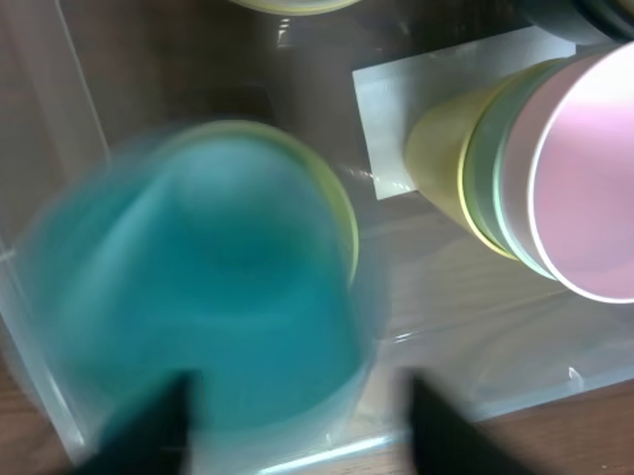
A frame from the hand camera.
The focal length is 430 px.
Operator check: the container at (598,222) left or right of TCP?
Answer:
Right, as far as I can tell.
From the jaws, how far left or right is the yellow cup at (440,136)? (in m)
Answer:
About 0.066 m to the right.
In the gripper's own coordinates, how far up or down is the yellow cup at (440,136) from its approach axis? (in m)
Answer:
The gripper should go 0.030 m up.
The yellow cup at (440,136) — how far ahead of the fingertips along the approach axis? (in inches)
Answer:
Looks like 4.5 in.
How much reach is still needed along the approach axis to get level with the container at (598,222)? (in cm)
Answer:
About 5.3 cm along the axis.
